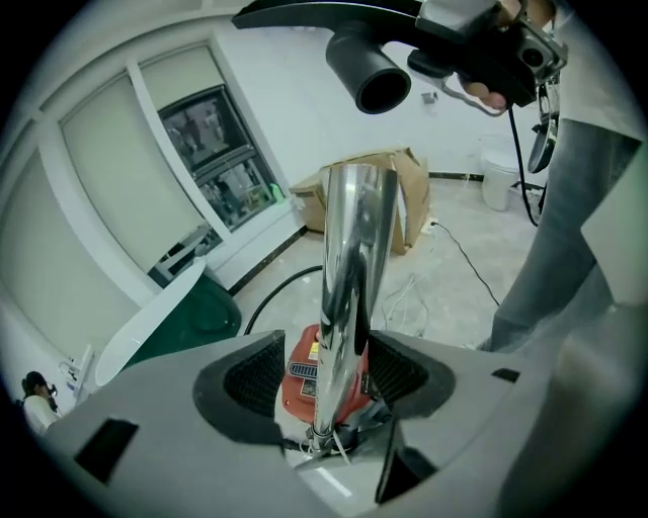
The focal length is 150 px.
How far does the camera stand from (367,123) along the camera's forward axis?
5.403ft

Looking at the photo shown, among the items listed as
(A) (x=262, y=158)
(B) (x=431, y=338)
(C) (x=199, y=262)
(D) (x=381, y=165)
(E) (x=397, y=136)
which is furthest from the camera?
(E) (x=397, y=136)

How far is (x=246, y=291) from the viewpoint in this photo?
4.322 feet

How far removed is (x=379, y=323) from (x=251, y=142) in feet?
6.318

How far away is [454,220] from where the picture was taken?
1011 mm

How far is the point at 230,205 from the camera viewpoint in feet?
4.440

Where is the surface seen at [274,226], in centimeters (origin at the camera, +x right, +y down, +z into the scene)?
(-51.3, -30.3, 147.3)

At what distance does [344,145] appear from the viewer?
1.740 m

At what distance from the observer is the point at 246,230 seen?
1316 millimetres

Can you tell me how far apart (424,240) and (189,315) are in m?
1.608

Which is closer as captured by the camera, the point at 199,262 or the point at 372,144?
the point at 199,262

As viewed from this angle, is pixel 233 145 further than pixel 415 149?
No

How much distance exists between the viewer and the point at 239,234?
4.244 feet

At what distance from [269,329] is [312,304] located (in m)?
0.336

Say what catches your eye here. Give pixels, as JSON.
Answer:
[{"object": "chrome vacuum wand", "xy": [349, 263]}]

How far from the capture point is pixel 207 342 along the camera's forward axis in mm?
765

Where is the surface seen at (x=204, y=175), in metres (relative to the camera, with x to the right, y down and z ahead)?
(-1.128, -0.749, 1.095)

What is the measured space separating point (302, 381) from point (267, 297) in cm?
93.2
